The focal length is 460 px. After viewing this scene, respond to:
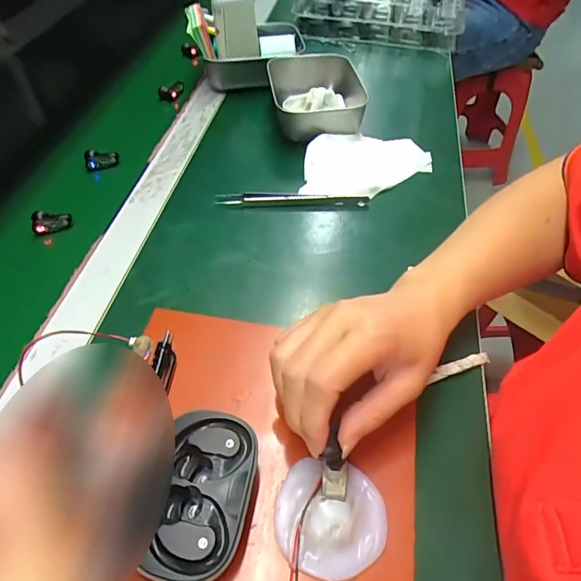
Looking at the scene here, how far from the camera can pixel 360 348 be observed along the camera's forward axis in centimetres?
24.1

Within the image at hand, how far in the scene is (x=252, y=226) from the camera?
42.9 centimetres

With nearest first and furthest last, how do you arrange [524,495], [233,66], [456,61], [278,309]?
[524,495] → [278,309] → [233,66] → [456,61]

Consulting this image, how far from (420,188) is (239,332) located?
25.4 centimetres

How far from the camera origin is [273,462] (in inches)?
11.08

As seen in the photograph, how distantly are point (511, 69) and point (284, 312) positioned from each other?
4.666 ft

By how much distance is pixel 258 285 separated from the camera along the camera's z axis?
39.4 centimetres

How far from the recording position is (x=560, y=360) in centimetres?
26.4

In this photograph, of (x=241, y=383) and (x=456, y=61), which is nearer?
(x=241, y=383)

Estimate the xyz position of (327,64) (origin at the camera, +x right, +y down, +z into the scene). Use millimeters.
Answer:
(42, -255, 517)

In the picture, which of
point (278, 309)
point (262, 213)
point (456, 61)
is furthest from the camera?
point (456, 61)

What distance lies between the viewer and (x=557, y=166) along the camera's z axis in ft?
1.215

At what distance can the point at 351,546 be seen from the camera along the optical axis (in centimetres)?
25.0

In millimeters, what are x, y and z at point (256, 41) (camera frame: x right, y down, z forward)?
(-39, -284, 524)

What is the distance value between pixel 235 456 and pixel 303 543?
58 millimetres

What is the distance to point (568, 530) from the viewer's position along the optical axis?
0.211m

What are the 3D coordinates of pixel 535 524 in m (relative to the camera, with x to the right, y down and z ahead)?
(0.120, 0.114, 0.224)

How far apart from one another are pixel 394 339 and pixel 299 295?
0.479 ft

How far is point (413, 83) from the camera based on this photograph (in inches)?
26.19

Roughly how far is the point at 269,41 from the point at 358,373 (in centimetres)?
44.3

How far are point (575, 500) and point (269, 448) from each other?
6.39 inches

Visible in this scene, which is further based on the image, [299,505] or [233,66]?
[233,66]

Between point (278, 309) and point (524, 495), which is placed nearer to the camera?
point (524, 495)
